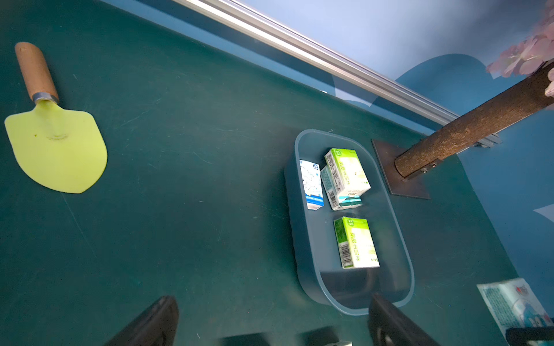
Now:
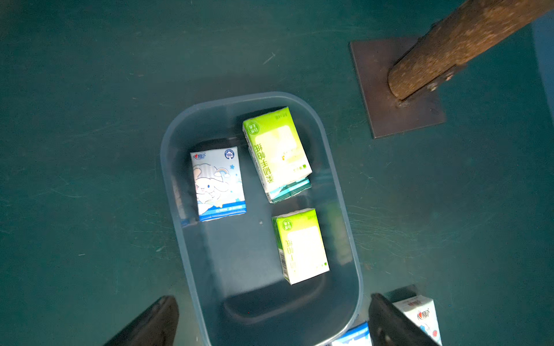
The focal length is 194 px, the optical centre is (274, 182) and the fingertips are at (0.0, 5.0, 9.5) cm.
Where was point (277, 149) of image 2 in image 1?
[351, 168]
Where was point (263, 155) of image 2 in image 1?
[343, 168]
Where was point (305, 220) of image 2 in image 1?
[361, 223]
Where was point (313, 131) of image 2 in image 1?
[370, 167]
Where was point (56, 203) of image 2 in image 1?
[194, 161]
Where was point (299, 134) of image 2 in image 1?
[362, 166]
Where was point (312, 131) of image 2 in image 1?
[369, 167]
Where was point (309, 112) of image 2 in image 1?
[368, 155]
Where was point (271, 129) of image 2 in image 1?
[348, 156]
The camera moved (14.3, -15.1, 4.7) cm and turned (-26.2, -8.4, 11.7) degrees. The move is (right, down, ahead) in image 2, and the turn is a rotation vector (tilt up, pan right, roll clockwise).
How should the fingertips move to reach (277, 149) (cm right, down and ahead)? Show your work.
Match in image 1: (351, 168)
Lens distortion: small
Without the rotation = (351, 168) rotated by (26.2, 8.4, -11.7) degrees = (389, 39)
Parallax in x = 389 - 277 = 112 px
Pixels from centre = 389 - 274 = 115 px
Depth = (focal length · move right - pixels from centre · move ahead) / parallax = (194 · 14.3 - 115 · 4.7) / 112 = (2774.2 - 540.5) / 112 = 2233.7 / 112 = 19.9 cm
Right of the camera ≈ 0.3 cm
Down from the camera ≈ -3.2 cm
From the fingertips = (right, down, depth) - fingertips = (0.3, -3.2, 19.9) - (0.0, 5.0, 9.5) = (0.3, -8.2, 10.4) cm
If I closed now, would that point be between the fingertips? no
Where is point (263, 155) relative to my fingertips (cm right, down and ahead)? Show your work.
Match in image 1: (343, 168)
Lens distortion: small
Without the rotation = (343, 168) rotated by (26.2, 8.4, -11.7) degrees = (378, 42)
Parallax in x = 378 - 263 = 115 px
Pixels from centre = 378 - 274 = 104 px
Depth = (focal length · move right - pixels from centre · move ahead) / parallax = (194 · 14.3 - 104 · 4.7) / 115 = (2774.2 - 488.8) / 115 = 2285.4 / 115 = 19.9 cm
Right of the camera = (x - centre x) · depth / focal length = (263 - 274) · 19.9 / 194 = -1.1 cm
Down from the camera = (y - centre y) · depth / focal length = (155 - 182) · 19.9 / 194 = -2.8 cm
From the fingertips = (right, down, depth) - fingertips = (-1.1, -2.8, 19.9) - (0.0, 5.0, 9.5) = (-1.1, -7.8, 10.4) cm
If I closed now, would that point be between the fingertips? no
